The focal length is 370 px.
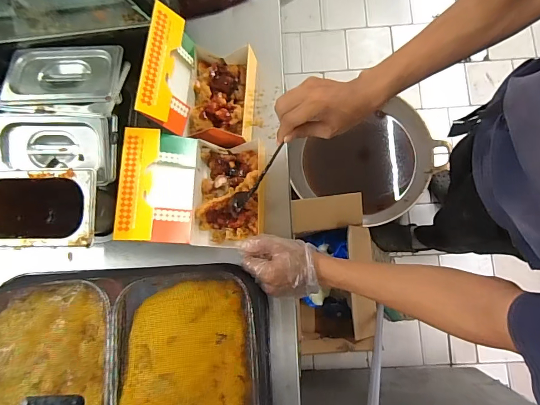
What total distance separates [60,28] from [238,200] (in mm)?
402

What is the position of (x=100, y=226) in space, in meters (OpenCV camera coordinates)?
(-0.271, 0.038, 0.613)

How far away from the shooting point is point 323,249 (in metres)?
1.381

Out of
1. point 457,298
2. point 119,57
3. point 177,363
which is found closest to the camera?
point 457,298

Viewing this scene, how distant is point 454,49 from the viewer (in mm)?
426

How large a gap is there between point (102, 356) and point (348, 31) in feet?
5.339

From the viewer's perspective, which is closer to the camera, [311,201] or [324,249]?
[311,201]

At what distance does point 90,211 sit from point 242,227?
0.226m

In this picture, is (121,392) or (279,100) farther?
(121,392)

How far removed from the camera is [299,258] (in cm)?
55.8

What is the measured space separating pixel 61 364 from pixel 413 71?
0.652 m

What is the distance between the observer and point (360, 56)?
1.619 m

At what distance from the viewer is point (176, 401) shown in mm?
547

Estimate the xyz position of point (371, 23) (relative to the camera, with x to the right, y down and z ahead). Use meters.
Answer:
(0.475, -0.836, 1.670)

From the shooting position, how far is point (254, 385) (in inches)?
21.59

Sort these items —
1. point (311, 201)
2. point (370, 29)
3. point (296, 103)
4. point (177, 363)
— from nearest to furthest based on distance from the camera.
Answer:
point (296, 103)
point (177, 363)
point (311, 201)
point (370, 29)

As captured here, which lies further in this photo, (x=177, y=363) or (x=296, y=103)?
(x=177, y=363)

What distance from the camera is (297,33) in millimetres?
1694

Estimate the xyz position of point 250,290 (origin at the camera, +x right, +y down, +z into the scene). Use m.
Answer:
(-0.030, 0.137, 0.575)

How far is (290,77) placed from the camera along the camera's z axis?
1.647 metres

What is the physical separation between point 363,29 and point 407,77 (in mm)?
1402

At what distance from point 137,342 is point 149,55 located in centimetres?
43.6

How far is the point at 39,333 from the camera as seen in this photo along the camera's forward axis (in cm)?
58.1
